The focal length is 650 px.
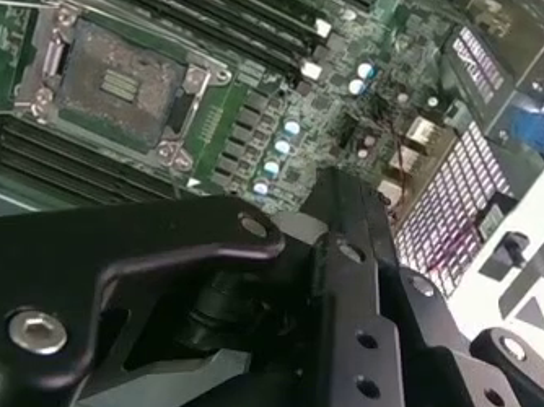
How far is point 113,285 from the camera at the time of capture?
8.9 cm

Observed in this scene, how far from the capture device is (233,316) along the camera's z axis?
0.111 metres

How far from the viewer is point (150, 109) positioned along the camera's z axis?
0.357 m

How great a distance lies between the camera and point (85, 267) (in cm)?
8.6

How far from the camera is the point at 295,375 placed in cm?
9.3

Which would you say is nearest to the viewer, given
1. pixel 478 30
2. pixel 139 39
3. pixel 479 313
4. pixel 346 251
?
pixel 346 251

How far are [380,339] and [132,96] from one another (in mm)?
286

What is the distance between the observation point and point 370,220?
146mm

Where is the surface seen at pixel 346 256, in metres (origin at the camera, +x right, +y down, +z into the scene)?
(0.014, 0.010, 0.120)

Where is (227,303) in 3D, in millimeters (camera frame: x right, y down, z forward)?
(-8, 17, 109)

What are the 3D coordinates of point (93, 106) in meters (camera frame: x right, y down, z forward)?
(-0.097, -0.052, 0.358)

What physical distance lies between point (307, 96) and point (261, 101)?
2.5 cm

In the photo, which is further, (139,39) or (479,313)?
(139,39)

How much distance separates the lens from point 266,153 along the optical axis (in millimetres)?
367

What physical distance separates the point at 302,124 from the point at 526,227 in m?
0.173

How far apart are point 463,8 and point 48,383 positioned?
29.8 cm

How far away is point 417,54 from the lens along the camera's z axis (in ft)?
1.096

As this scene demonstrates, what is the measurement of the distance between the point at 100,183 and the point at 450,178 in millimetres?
200

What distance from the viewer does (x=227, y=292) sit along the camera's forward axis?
0.356ft

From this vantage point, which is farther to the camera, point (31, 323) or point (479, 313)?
point (479, 313)

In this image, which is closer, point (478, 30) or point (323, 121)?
point (478, 30)

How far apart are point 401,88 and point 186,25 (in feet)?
0.378

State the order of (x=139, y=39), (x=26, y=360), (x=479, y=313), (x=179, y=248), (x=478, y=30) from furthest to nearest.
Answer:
(x=139, y=39)
(x=478, y=30)
(x=479, y=313)
(x=179, y=248)
(x=26, y=360)
